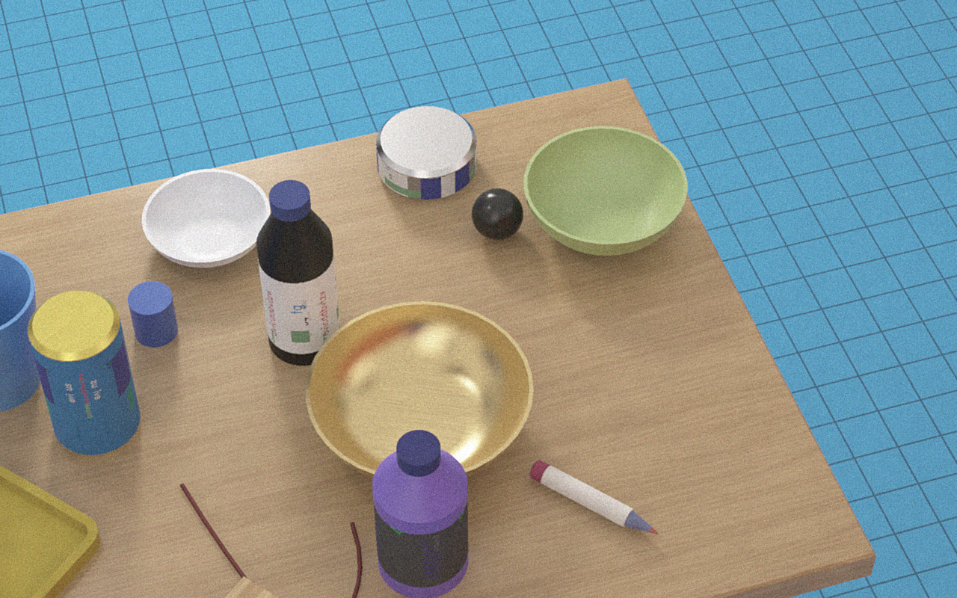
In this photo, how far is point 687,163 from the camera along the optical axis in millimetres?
2569

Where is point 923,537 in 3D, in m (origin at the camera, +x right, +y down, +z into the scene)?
(0.486, 0.261, 2.195)

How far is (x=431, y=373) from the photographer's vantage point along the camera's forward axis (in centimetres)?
156.2

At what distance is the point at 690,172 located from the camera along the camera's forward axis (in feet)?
8.394

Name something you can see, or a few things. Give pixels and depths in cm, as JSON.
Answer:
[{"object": "bottle", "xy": [297, 275], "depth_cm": 149.4}, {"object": "bowl", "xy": [605, 189], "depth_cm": 169.2}]

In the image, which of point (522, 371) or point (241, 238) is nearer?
point (522, 371)

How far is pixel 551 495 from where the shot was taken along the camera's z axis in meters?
1.493

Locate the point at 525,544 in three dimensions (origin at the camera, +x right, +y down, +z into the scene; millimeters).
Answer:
(35, 179, 1465)

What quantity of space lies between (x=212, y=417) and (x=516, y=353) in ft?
0.782

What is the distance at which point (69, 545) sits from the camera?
1.462m

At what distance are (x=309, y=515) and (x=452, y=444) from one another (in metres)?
0.122

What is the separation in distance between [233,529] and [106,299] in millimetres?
192

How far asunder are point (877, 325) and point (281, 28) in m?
0.913

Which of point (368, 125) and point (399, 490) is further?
point (368, 125)

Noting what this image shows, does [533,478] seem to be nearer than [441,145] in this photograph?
Yes

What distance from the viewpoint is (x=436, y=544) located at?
138.6 centimetres

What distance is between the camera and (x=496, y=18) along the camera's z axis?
108.30 inches

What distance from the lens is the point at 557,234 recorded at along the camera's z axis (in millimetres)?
1611
